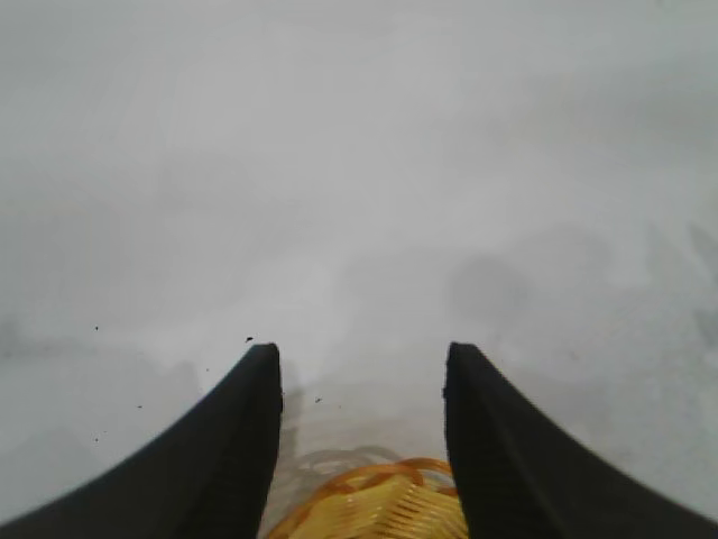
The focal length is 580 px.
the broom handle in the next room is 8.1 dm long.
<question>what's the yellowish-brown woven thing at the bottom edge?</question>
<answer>looks like a wicker basket</answer>
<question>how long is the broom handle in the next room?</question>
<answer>the broom handle is 8.1 dm long.</answer>
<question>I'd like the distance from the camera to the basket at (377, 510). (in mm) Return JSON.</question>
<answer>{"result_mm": 204}</answer>
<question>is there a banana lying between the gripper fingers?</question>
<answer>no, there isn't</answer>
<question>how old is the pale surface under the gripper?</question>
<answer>can't tell from the photo</answer>
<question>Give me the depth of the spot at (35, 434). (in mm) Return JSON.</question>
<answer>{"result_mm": 208}</answer>
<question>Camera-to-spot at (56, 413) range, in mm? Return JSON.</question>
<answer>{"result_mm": 212}</answer>
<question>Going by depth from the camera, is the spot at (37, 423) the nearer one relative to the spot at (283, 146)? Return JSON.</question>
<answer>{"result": true}</answer>
